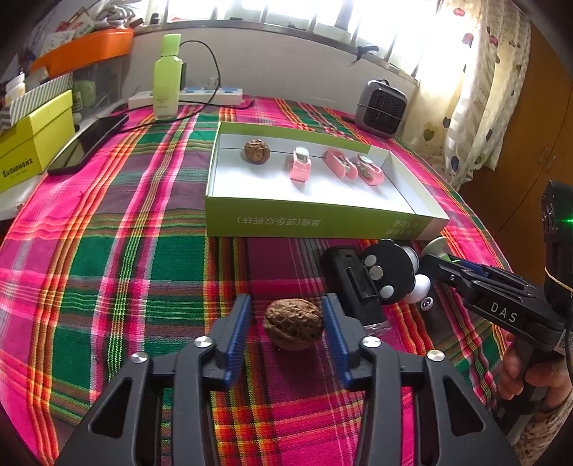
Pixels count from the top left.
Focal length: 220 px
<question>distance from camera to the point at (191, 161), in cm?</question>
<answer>21.5</answer>
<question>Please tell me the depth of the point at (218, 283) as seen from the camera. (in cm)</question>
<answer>13.4</answer>
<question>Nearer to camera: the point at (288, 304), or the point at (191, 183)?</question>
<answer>point at (288, 304)</answer>
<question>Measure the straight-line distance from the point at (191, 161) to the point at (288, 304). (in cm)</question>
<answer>19.3</answer>
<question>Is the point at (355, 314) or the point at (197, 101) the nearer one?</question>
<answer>point at (355, 314)</answer>
